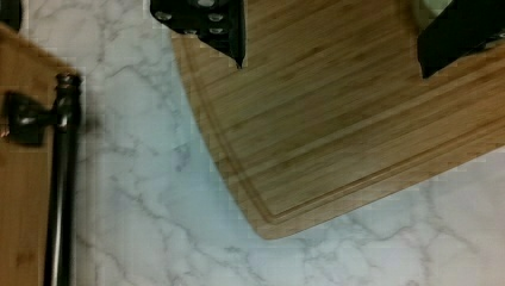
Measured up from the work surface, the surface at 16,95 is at 94 mm.
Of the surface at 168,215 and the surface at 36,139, the surface at 36,139 is higher.
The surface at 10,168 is 91 mm above the work surface.
